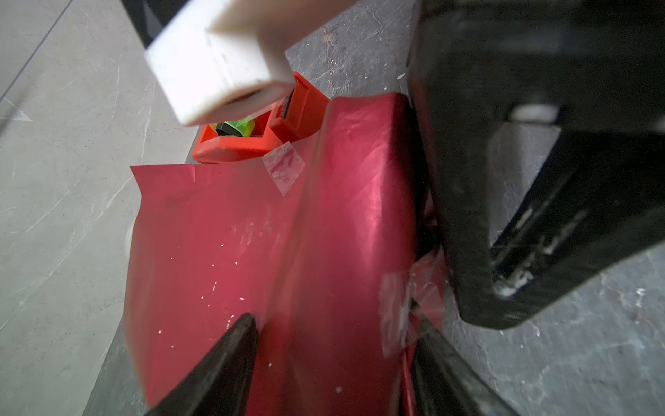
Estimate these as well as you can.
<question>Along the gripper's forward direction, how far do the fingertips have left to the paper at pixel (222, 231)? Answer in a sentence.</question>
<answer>The remaining forward travel before the fingers are even with the paper at pixel (222, 231) is 0.053 m.</answer>
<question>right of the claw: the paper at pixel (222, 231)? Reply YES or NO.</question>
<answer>NO</answer>
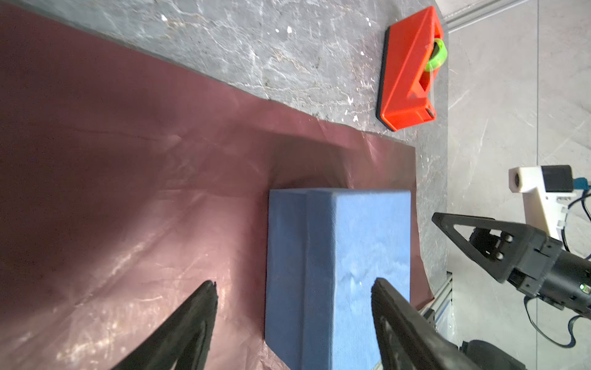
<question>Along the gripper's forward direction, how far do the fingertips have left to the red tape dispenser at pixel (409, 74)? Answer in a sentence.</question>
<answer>The remaining forward travel before the fingers are even with the red tape dispenser at pixel (409, 74) is 0.262 m.</answer>
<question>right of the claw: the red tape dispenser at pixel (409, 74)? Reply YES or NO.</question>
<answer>YES</answer>
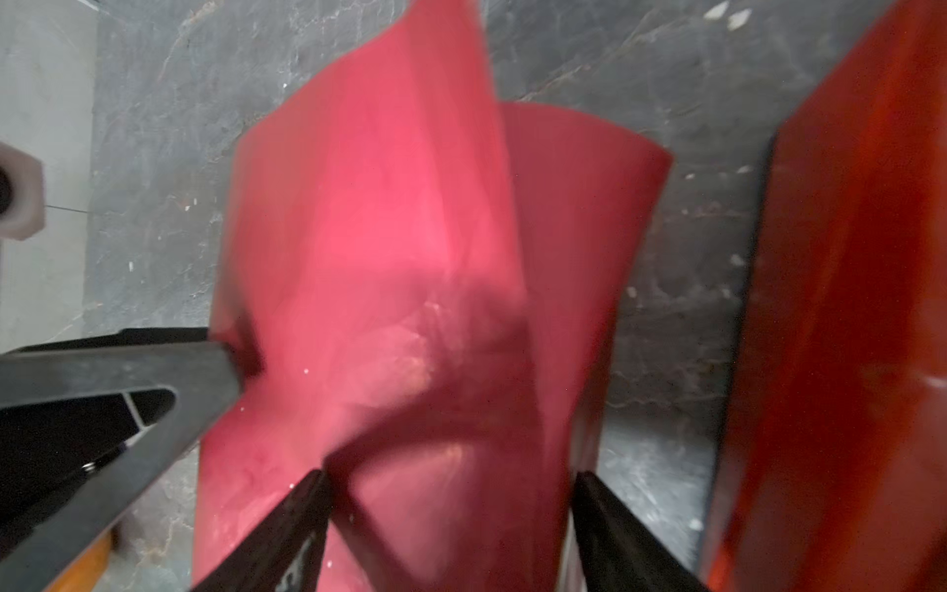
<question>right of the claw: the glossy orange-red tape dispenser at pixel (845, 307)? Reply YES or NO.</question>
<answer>YES</answer>
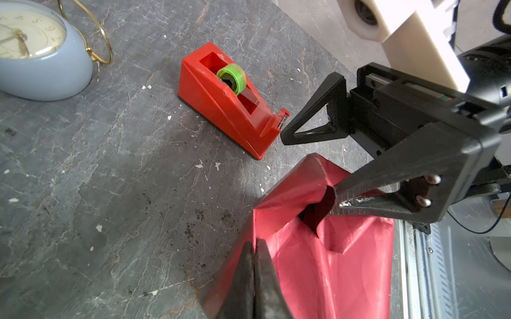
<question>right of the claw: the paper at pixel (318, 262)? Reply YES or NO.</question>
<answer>YES</answer>
